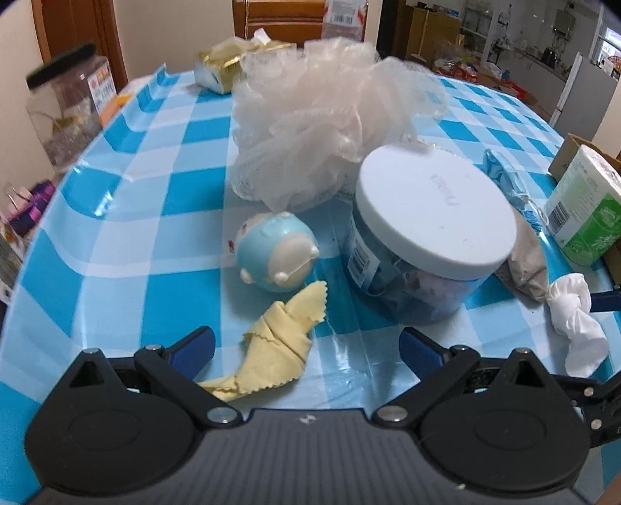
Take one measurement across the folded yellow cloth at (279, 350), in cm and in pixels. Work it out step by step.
True size ≈ 3.6 cm
Edges: (252, 325), (303, 372)
Apparent size = √((303 - 252)² + (372 - 325)²) = 69 px
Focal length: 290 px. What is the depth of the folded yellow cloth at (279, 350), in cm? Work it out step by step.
Distance from the camera = focal length × true size / apparent size = 290 × 3.6 / 69 = 15.1 cm
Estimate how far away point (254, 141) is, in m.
0.16
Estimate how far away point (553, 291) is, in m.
0.18
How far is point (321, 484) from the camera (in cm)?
4.0
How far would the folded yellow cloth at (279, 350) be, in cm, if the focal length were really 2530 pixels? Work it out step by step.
Distance from the camera = focal length × true size / apparent size = 2530 × 3.6 / 69 = 132.0 cm
